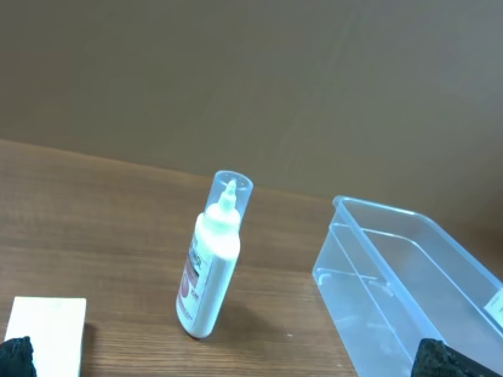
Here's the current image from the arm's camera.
Ignoring left-right and up-down, how far ahead of the fingers along the gripper's pointing direction is the small white bottle located at (x=213, y=253)?
17.6cm along the approach axis.
Is the gripper's aim off the small white bottle located at (x=213, y=253) by no more than 4.8cm?
no
